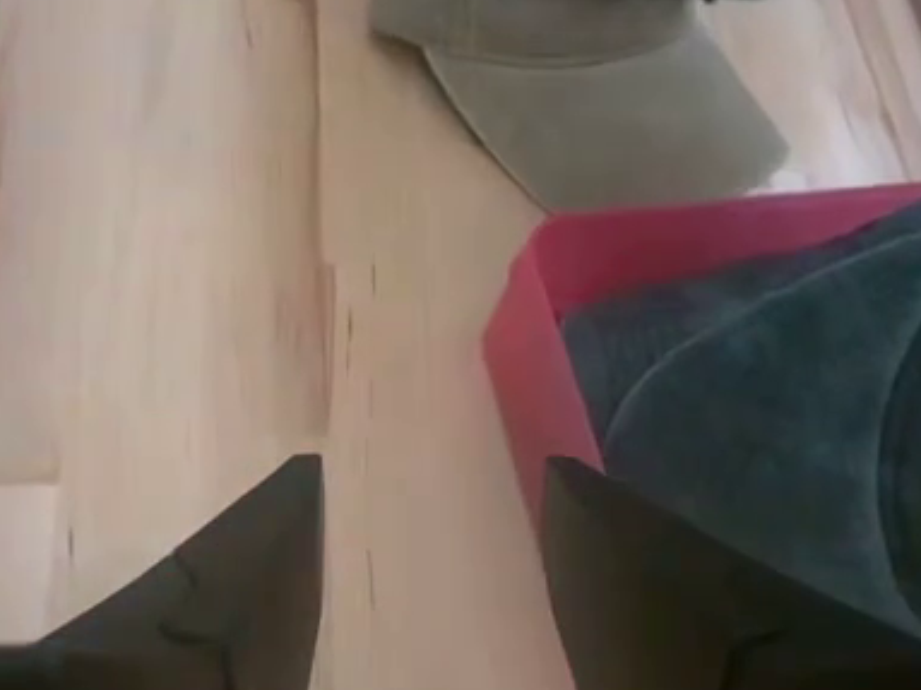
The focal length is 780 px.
- Sideways, where's the tan hat compared to the fingertips? Reply in plain English.
- It's 9.3 centimeters right.
- Work out how far left or right the pink bin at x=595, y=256 is from the claw. Reply in plain English.
- Probably 7.2 centimeters right.
- What's the remaining forward stroke to the tan hat? Reply in plain English.
- 28.7 centimeters ahead.
